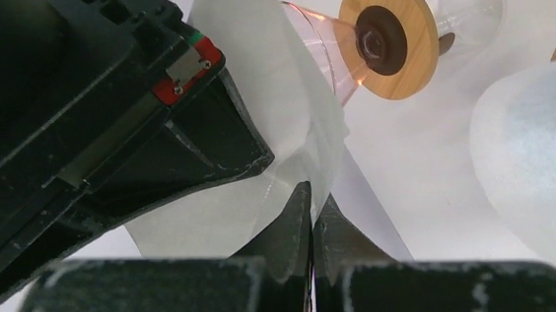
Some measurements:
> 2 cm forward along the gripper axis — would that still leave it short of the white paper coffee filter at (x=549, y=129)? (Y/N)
Y.
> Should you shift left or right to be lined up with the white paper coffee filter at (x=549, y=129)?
Right, I think.
